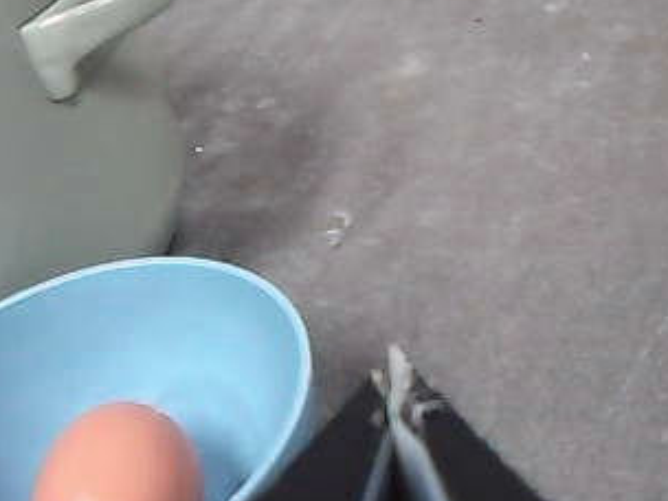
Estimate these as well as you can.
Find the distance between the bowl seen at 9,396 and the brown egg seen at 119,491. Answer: 2.4 inches
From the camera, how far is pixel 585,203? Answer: 14.2 inches
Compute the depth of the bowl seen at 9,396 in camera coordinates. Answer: 11.5 inches
